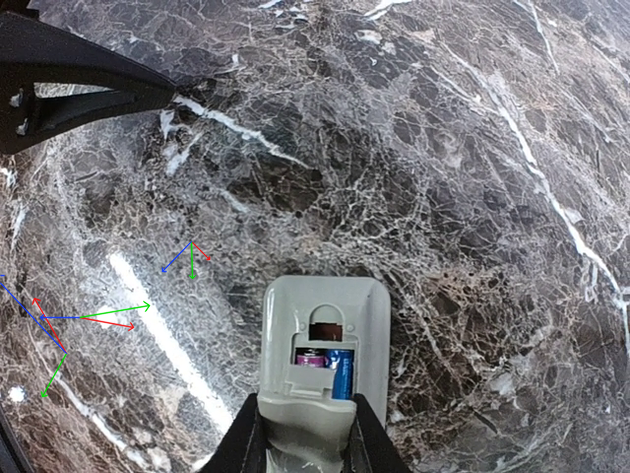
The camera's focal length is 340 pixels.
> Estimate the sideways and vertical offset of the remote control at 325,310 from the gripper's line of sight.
7 millimetres to the right, 12 millimetres up.
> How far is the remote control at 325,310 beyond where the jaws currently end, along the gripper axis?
~35 millimetres.
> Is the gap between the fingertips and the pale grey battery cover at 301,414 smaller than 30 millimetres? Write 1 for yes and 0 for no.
1
